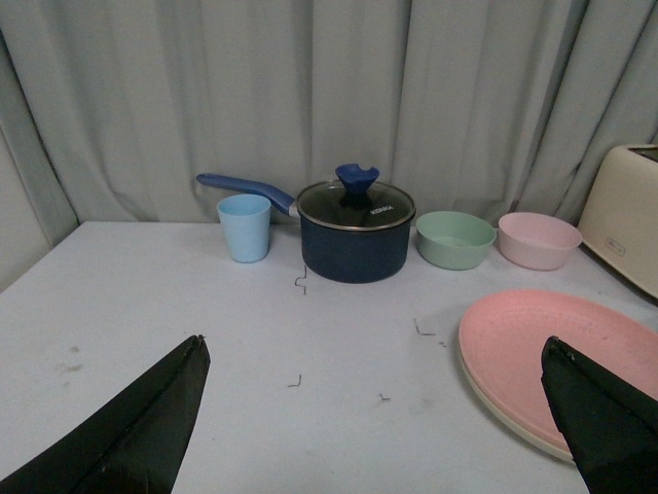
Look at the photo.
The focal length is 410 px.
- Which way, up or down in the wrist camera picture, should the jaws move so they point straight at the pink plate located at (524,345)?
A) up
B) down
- B
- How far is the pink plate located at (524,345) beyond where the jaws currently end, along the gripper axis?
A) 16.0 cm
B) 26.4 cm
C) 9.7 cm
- B
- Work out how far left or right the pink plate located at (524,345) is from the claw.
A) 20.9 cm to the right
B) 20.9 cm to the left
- A
